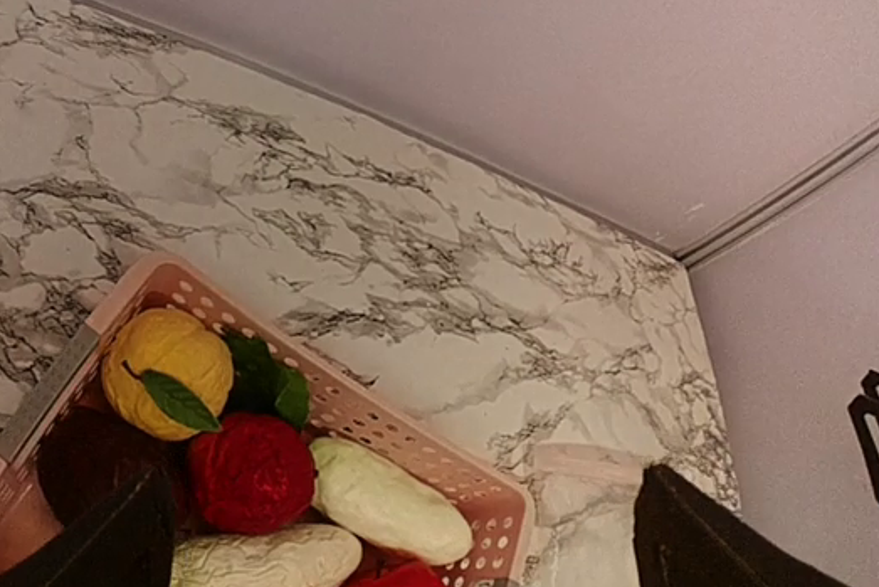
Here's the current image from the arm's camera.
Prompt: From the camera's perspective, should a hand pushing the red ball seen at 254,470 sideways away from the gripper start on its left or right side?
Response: right

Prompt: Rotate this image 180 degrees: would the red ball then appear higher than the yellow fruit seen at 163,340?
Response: yes

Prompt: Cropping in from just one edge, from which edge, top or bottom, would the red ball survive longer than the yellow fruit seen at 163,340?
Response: top

